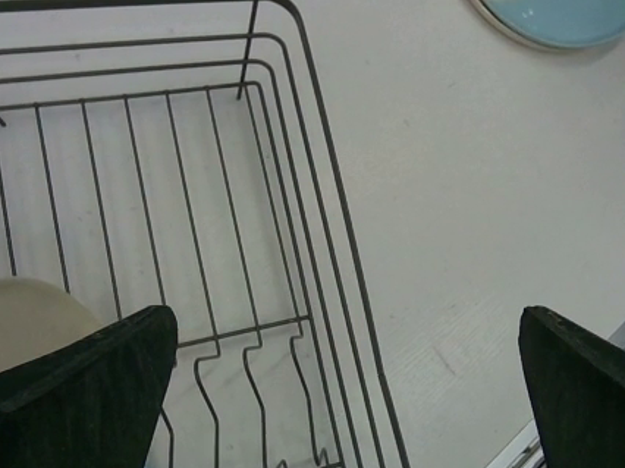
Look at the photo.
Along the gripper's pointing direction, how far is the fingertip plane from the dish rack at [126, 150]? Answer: approximately 9.9 in
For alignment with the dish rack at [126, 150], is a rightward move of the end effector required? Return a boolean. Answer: false
